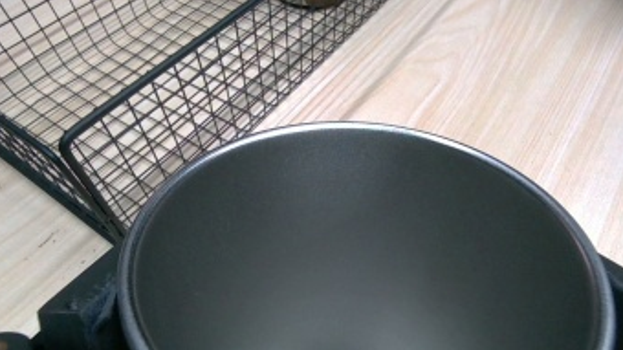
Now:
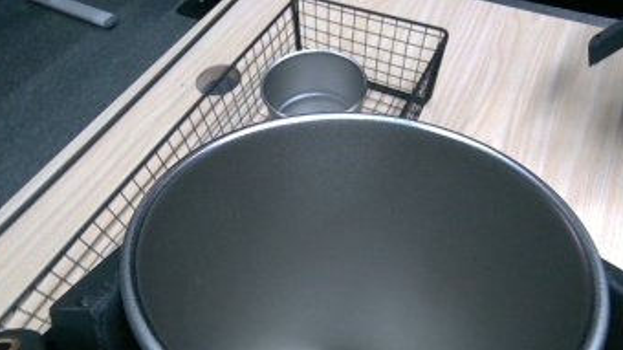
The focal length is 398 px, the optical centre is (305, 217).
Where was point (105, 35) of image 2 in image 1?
out of view
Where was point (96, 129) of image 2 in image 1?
out of view
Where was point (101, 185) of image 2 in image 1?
out of view
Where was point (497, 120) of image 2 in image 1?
out of view
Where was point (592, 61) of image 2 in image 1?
out of view
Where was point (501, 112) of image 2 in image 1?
out of view
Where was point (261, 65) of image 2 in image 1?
out of view
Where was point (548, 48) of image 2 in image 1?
out of view
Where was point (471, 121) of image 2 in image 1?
out of view
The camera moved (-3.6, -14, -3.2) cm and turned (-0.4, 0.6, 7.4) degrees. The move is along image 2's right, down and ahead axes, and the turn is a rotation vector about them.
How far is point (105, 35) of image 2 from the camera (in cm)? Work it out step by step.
Same point in image 1: out of view, so can't triangulate
Estimated depth ≈ 163.2 cm
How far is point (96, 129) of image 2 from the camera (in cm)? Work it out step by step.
Same point in image 1: out of view, so can't triangulate
Estimated depth ≈ 40.3 cm
